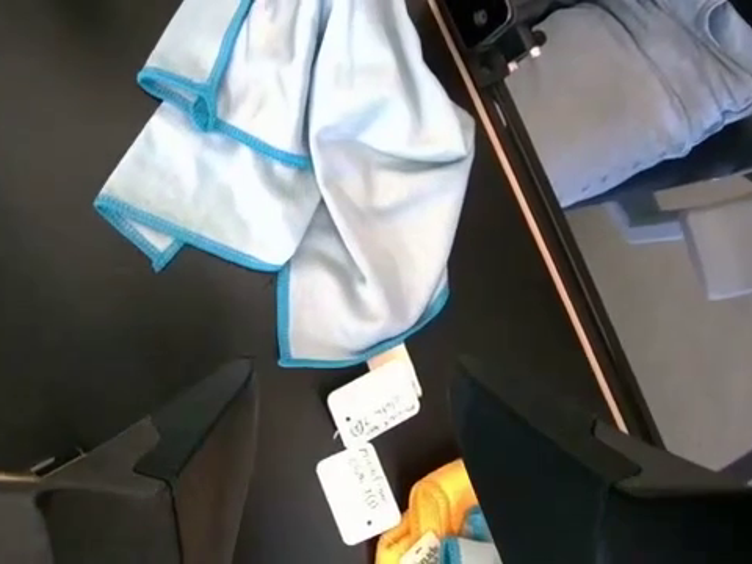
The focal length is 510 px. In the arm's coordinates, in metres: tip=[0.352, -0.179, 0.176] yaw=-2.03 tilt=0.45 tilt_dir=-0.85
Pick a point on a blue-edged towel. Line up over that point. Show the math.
Blue-edged towel: at (306, 157)
Where the gripper would land: (271, 342)
Offset right in the image ≈ 0.016 m
Offset up in the image ≈ 0.099 m
Image right, in the arm's axes = (cos(yaw), sin(yaw)) = (cos(-2.03), sin(-2.03)) = (-0.443, -0.896)
Image up, in the arm's axes = (-sin(yaw), cos(yaw)) = (0.896, -0.443)
Move = offset right × image right + offset up × image up = 0.016 × (-0.443, -0.896) + 0.099 × (0.896, -0.443) = (0.082, -0.058) m
Goal = tip + move = (0.352, -0.179) + (0.082, -0.058) = (0.434, -0.237) m
Distance to move = √(0.082² + (-0.058)²) = 0.100 m
Lined up before moving (within 0.02 m)? 0.100 ≥ 0.02, so no
